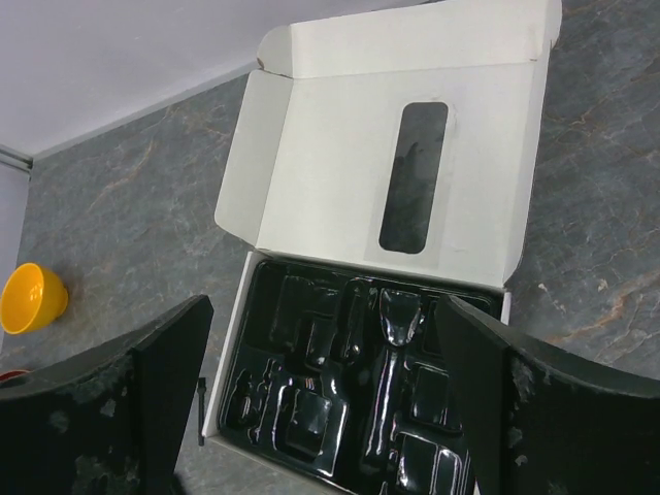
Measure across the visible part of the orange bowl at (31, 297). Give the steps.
Physical span ~ 10.6 cm
Edge pixels: (34, 263), (34, 330)
Span in the image = 330 - 263 = 67 px
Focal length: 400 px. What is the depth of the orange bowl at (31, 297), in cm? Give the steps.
Distance = focal length * physical span / span in the image = 400 * 10.6 / 67 = 63.3 cm
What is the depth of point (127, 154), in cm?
69.2
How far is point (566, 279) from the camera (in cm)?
36.9
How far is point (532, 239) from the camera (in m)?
0.39
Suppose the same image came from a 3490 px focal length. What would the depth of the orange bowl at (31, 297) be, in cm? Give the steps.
Distance = focal length * physical span / span in the image = 3490 * 10.6 / 67 = 552.1 cm
